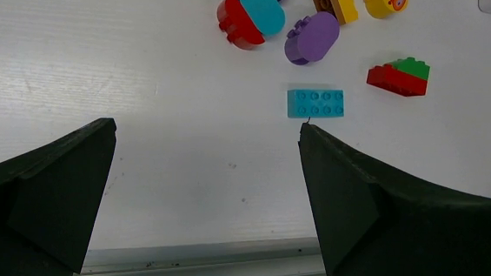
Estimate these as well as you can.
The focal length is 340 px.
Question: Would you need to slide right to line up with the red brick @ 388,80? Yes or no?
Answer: Yes

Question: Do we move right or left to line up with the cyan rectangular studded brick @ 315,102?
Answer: Right

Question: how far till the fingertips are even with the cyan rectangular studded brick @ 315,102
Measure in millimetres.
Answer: 155 millimetres

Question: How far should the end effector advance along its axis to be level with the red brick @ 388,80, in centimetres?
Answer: 18.6 centimetres

